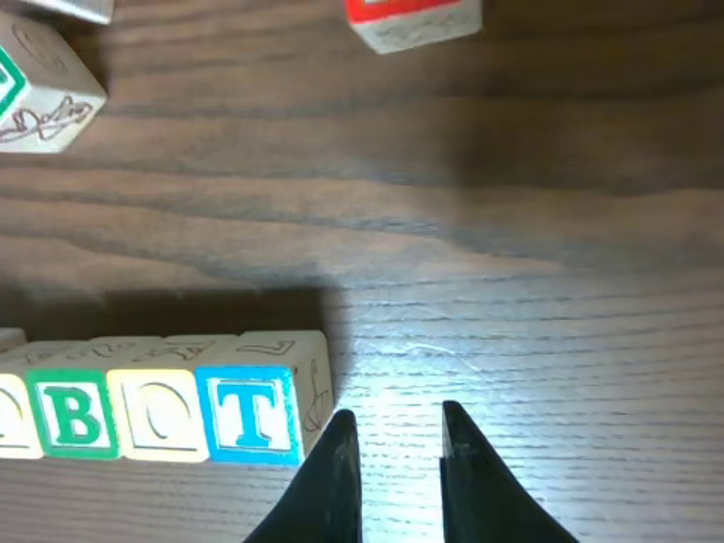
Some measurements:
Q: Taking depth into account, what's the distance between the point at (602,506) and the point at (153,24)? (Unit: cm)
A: approximately 20.7 cm
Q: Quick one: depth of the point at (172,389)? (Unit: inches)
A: approximately 5.7 in
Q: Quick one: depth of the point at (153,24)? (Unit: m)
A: approximately 0.155 m
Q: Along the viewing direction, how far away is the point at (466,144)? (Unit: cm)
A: approximately 13.9 cm
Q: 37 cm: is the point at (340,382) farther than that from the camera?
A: no
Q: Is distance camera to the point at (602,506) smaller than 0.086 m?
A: no
